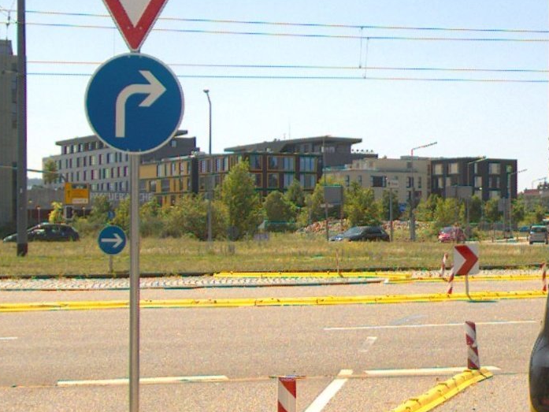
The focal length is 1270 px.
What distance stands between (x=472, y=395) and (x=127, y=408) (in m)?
2.97

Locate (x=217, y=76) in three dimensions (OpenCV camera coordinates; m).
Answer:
(-0.36, -0.79, 8.39)

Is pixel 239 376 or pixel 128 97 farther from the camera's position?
pixel 239 376

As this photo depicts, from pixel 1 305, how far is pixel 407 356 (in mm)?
8627

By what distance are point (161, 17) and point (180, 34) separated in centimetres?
29

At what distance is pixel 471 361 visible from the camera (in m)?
12.2

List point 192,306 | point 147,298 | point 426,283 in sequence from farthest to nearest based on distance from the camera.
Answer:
1. point 426,283
2. point 147,298
3. point 192,306

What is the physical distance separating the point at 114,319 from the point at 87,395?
7421 mm

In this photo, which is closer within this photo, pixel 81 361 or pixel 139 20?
pixel 139 20

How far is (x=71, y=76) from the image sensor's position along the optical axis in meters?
8.32

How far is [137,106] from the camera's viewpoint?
841cm

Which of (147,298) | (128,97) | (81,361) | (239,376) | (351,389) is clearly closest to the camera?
(128,97)

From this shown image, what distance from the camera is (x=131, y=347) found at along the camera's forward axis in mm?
15295

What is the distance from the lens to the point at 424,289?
24592 millimetres

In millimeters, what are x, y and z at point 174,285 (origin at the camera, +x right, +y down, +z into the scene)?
(-1919, 1485, 25449)

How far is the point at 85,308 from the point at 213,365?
7.44 metres

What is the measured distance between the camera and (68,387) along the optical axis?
39.4 ft

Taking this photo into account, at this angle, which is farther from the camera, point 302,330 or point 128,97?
point 302,330

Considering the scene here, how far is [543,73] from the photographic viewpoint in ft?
123

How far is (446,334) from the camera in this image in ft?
53.8

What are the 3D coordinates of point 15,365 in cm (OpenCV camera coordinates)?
(-266, 159, 1378)

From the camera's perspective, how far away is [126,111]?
8.41 meters

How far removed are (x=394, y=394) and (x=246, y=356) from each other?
3285 millimetres
